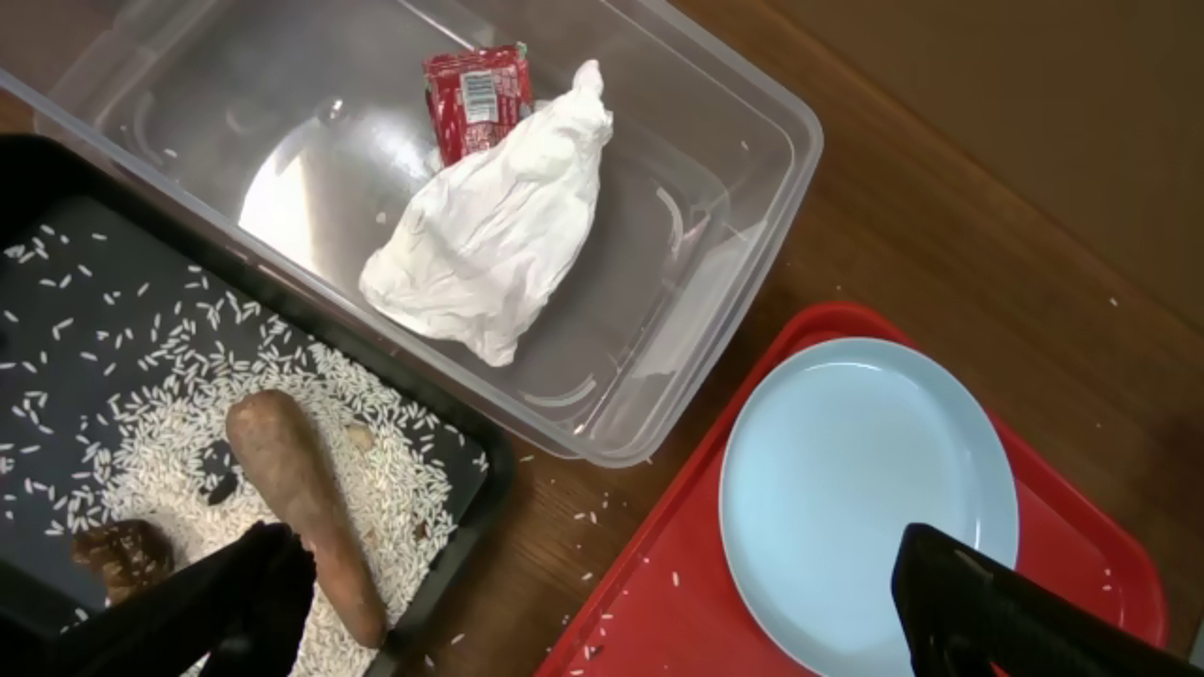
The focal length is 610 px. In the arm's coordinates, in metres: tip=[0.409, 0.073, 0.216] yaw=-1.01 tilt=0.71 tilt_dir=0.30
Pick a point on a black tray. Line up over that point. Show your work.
Black tray: pixel (471, 469)
Where the gripper would land: (505, 502)
Error right in the picture ≈ -0.017 m
Error up in the picture ≈ 0.016 m
Picture right, in the arm's axes = (cos(yaw), sin(yaw)) = (cos(-1.01), sin(-1.01)) = (0.532, -0.847)
Picture up, in the arm's axes = (-sin(yaw), cos(yaw)) = (0.847, 0.532)
Move = error right × picture right + error up × picture up = -0.017 × (0.532, -0.847) + 0.016 × (0.847, 0.532) = (0.005, 0.023) m
Goal = tip + move = (0.409, 0.073) + (0.005, 0.023) = (0.414, 0.096) m
Length of the move = √(0.005² + 0.023²) = 0.024 m
Already lined up (within 0.02 m)? 0.024 ≥ 0.02, so no
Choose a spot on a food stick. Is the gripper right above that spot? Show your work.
Food stick: pixel (301, 499)
Where the gripper would land: (505, 502)
Error right in the picture ≈ -0.090 m
Error up in the picture ≈ 0.002 m
Picture right, in the arm's axes = (cos(yaw), sin(yaw)) = (cos(-1.01), sin(-1.01)) = (0.532, -0.847)
Picture up, in the arm's axes = (-sin(yaw), cos(yaw)) = (0.847, 0.532)
Move = error right × picture right + error up × picture up = -0.090 × (0.532, -0.847) + 0.002 × (0.847, 0.532) = (-0.046, 0.077) m
Goal = tip + move = (0.409, 0.073) + (-0.046, 0.077) = (0.363, 0.150) m
Length of the move = √((-0.046)² + 0.077²) = 0.090 m
Lined up (within 0.02 m)? 0.090 ≥ 0.02, so no
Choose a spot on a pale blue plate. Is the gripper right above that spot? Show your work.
Pale blue plate: pixel (866, 499)
Where the gripper would land: (505, 502)
Error right in the picture ≈ 0.205 m
Error up in the picture ≈ 0.001 m
Picture right, in the arm's axes = (cos(yaw), sin(yaw)) = (cos(-1.01), sin(-1.01)) = (0.532, -0.847)
Picture up, in the arm's axes = (-sin(yaw), cos(yaw)) = (0.847, 0.532)
Move = error right × picture right + error up × picture up = 0.205 × (0.532, -0.847) + 0.001 × (0.847, 0.532) = (0.110, -0.173) m
Goal = tip + move = (0.409, 0.073) + (0.110, -0.173) = (0.519, -0.100) m
Length of the move = √(0.110² + (-0.173)²) = 0.205 m
Lined up (within 0.02 m)? 0.205 ≥ 0.02, so no
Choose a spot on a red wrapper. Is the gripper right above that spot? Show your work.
Red wrapper: pixel (476, 85)
Where the gripper would land: (505, 502)
Error right in the picture ≈ -0.026 m
Error up in the picture ≈ 0.211 m
Picture right, in the arm's axes = (cos(yaw), sin(yaw)) = (cos(-1.01), sin(-1.01)) = (0.532, -0.847)
Picture up, in the arm's axes = (-sin(yaw), cos(yaw)) = (0.847, 0.532)
Move = error right × picture right + error up × picture up = -0.026 × (0.532, -0.847) + 0.211 × (0.847, 0.532) = (0.165, 0.134) m
Goal = tip + move = (0.409, 0.073) + (0.165, 0.134) = (0.574, 0.207) m
Length of the move = √(0.165² + 0.134²) = 0.213 m
Lined up (within 0.02 m)? 0.213 ≥ 0.02, so no
